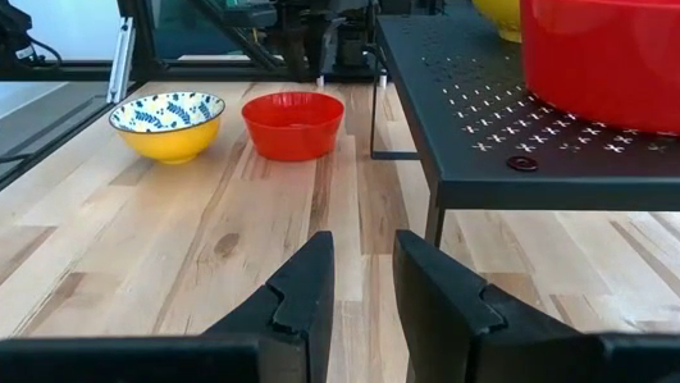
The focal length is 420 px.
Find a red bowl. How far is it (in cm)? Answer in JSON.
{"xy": [292, 118], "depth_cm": 53.4}
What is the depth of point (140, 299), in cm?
29.4
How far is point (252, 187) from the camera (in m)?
0.425
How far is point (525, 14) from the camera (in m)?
0.180
